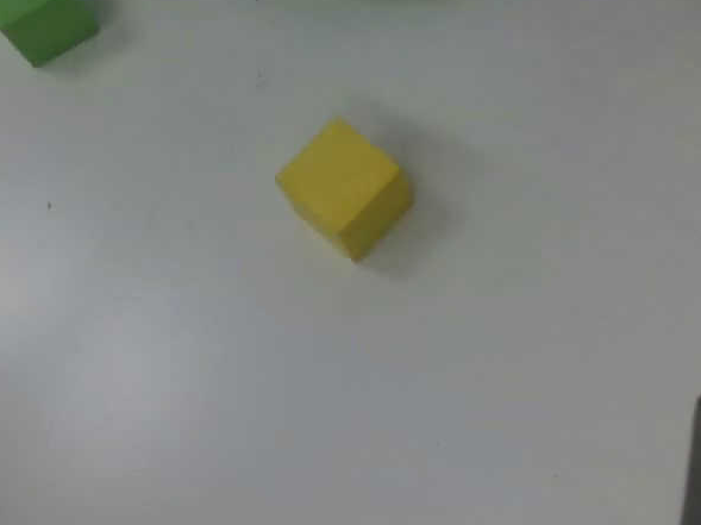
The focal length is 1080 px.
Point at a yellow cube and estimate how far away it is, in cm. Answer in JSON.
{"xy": [342, 181], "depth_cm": 40.1}
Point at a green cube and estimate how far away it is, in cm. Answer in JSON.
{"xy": [41, 11], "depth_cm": 46.1}
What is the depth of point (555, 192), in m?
0.417
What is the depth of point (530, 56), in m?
0.442
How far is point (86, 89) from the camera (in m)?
0.479
